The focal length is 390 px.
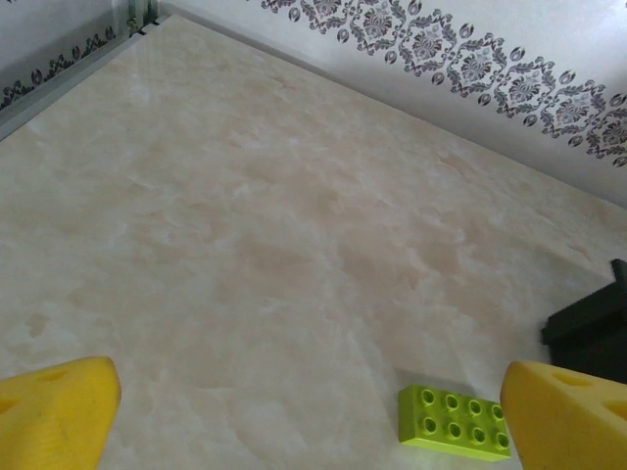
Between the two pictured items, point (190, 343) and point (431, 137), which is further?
point (431, 137)

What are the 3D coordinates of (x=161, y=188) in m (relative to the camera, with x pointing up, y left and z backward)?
(0.038, 0.112, -0.296)

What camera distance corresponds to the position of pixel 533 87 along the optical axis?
16.51 inches

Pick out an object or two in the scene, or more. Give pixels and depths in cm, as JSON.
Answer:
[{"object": "lime brick", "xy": [454, 421], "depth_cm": 22.7}]

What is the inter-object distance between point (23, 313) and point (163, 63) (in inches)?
10.97

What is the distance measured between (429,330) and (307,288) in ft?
0.320

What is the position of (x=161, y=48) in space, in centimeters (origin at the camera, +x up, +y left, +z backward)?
(19.9, 15.3, -40.0)

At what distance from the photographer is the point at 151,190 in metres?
0.292

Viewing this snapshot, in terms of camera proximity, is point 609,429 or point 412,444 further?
point 412,444

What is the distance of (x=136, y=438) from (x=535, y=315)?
12.34 inches

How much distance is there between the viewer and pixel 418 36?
414 millimetres

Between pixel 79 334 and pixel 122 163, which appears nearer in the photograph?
pixel 79 334

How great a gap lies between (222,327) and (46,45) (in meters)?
0.342

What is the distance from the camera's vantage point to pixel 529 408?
8.4cm

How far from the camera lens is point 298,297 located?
0.274 m

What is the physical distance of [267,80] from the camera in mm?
419

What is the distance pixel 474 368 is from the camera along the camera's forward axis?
0.279 meters

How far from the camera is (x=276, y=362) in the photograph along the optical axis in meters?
0.241
